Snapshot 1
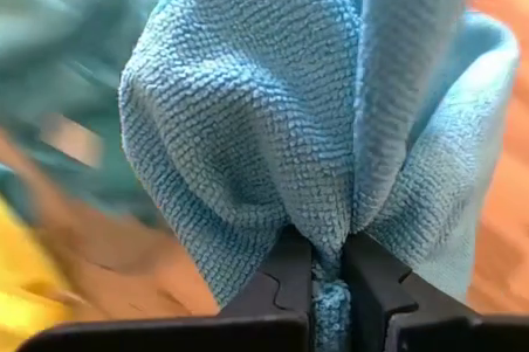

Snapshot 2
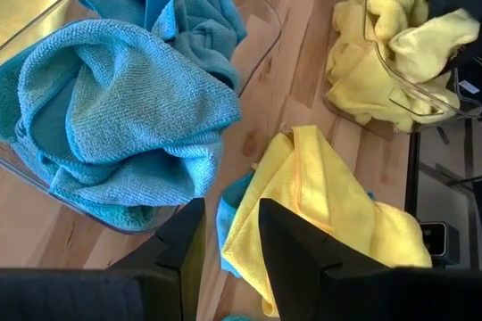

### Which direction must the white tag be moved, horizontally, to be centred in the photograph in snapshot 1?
right

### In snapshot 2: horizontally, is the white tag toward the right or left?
right

